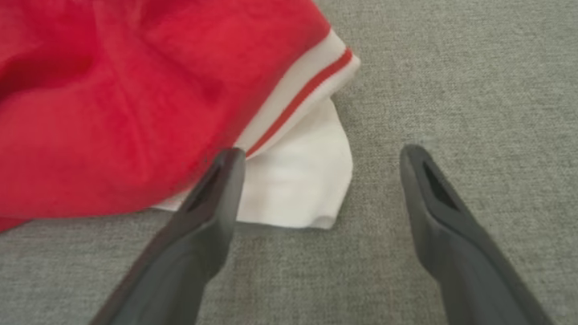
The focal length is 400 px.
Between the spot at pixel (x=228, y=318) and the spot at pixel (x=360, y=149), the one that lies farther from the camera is the spot at pixel (x=360, y=149).
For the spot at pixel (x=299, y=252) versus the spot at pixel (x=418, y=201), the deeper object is the spot at pixel (x=299, y=252).
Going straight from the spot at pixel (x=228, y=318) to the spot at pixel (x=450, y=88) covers 0.111 meters.
